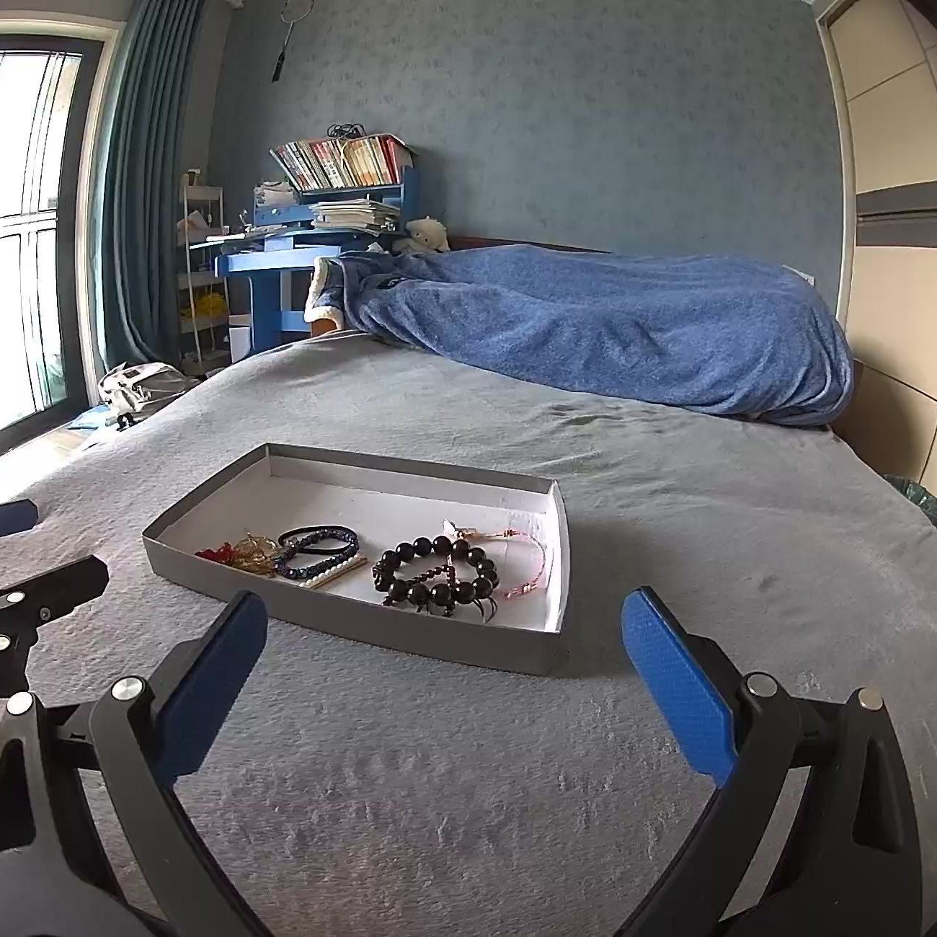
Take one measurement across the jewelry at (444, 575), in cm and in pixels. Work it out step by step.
Actual size ≈ 8.6 cm
Edge pixels: (374, 566), (497, 583)
Apparent size = √((497 − 374)² + (583 − 566)²) = 124 px
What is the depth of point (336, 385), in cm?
76.1
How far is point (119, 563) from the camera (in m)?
0.29
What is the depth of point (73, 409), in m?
1.57
